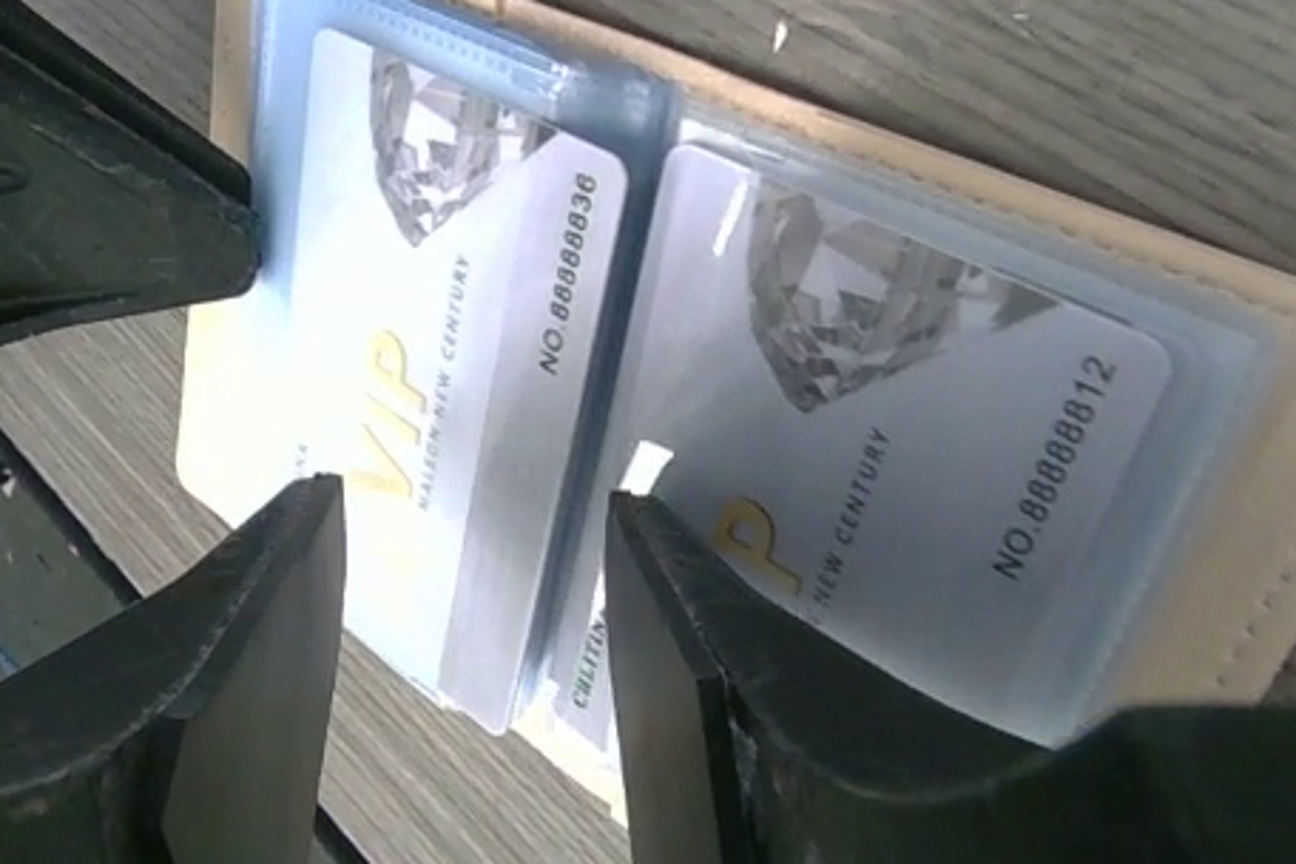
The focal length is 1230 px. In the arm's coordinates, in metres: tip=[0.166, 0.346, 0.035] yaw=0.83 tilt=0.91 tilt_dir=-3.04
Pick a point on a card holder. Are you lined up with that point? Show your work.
Card holder: pixel (1280, 422)
Going straight down, the gripper lands at: (534, 484)
Error right in the image ≈ 0.078 m
Error up in the image ≈ 0.026 m
Image right, in the arm's axes = (cos(yaw), sin(yaw)) = (cos(0.83), sin(0.83)) = (0.675, 0.738)
Image up, in the arm's axes = (-sin(yaw), cos(yaw)) = (-0.738, 0.675)
Move = error right * image right + error up * image up = 0.078 * (0.675, 0.738) + 0.026 * (-0.738, 0.675) = (0.033, 0.075) m
New position = tip + move = (0.166, 0.346) + (0.033, 0.075) = (0.199, 0.421) m
Distance to move = sqrt(0.033^2 + 0.075^2) = 0.082 m
Lined up (within 0.02 m)? 0.082 >= 0.02, so no
